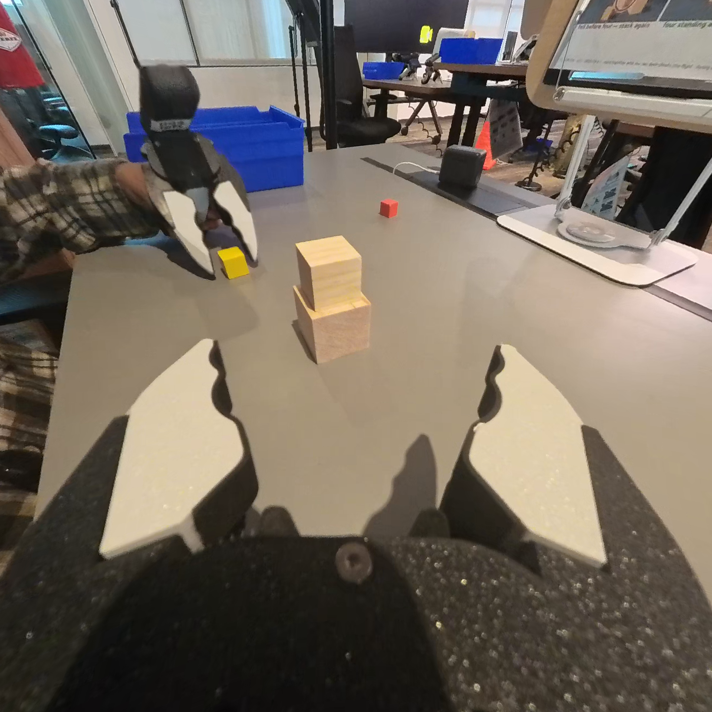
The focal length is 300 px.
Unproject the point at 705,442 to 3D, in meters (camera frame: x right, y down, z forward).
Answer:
(0.249, 0.062, 0.213)

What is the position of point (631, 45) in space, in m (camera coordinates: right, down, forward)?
(0.291, -0.328, 0.315)

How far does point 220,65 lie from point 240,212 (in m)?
5.144

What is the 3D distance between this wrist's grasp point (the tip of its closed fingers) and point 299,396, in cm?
11.3

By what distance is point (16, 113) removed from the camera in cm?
189.0

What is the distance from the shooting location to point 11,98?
77.11 inches

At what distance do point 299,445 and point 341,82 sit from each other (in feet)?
10.009

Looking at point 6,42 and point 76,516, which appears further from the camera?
point 6,42

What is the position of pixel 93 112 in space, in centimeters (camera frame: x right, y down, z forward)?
(-294.9, -273.3, 335.3)

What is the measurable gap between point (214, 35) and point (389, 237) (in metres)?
5.171

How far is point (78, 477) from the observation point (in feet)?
0.214

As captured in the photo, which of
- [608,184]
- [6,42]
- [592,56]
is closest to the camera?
[592,56]

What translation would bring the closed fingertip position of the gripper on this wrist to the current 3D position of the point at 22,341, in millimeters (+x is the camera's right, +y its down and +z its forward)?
(-448, -10, 258)

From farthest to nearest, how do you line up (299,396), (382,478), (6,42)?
(6,42) > (299,396) > (382,478)

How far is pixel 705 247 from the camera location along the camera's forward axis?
207.3 cm

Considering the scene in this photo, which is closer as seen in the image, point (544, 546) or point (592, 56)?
point (544, 546)

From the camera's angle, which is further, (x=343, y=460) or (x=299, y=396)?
(x=299, y=396)

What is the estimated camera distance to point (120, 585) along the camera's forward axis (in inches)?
1.93

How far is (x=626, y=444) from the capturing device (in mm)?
212

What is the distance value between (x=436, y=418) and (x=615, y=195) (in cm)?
171.9

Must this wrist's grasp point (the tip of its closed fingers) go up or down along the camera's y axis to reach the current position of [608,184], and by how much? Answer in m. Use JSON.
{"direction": "up", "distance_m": 0.781}

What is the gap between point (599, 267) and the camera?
377 mm

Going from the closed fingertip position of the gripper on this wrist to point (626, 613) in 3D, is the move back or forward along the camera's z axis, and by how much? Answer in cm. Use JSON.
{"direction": "back", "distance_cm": 9.6}

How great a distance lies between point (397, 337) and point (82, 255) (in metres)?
0.425

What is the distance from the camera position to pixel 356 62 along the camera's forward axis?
2.343 m

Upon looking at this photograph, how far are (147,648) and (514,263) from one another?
17.85 inches

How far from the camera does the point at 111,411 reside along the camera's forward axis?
0.226 m
